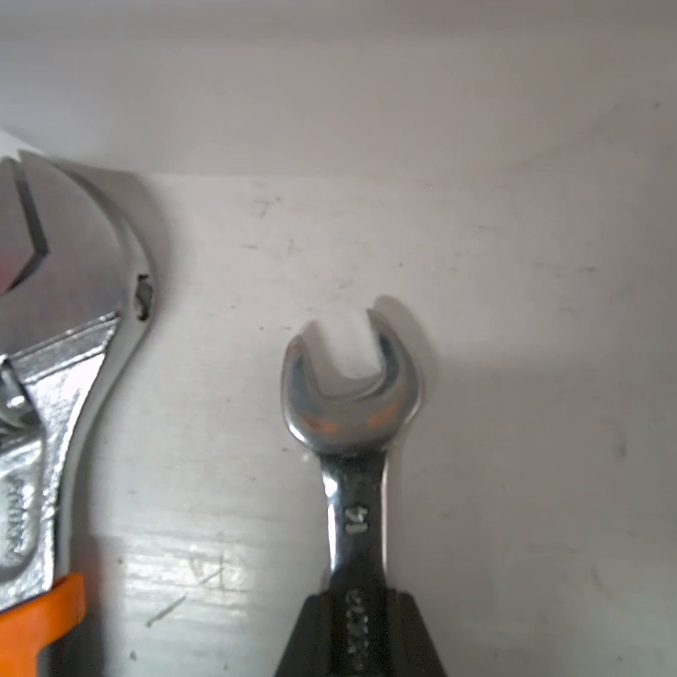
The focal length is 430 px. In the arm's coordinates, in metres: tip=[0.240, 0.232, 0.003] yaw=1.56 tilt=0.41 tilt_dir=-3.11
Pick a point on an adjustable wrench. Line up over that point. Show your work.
Adjustable wrench: at (41, 364)
Spot straight below the gripper: (354, 615)
Offset right in the image: about -0.061 m
Offset up in the image: about 0.052 m
Image right, in the arm's axes = (cos(yaw), sin(yaw)) = (cos(1.56), sin(1.56)) = (0.011, 1.000)
Image up, in the arm's axes = (-sin(yaw), cos(yaw)) = (-1.000, 0.011)
Move = offset right * image right + offset up * image up = -0.061 * (0.011, 1.000) + 0.052 * (-1.000, 0.011) = (-0.053, -0.060) m
Goal = tip + move = (0.240, 0.232) + (-0.053, -0.060) = (0.187, 0.172) m
Distance to move = sqrt((-0.053)^2 + (-0.060)^2) = 0.080 m
Already lined up (within 0.02 m)? 0.080 >= 0.02, so no
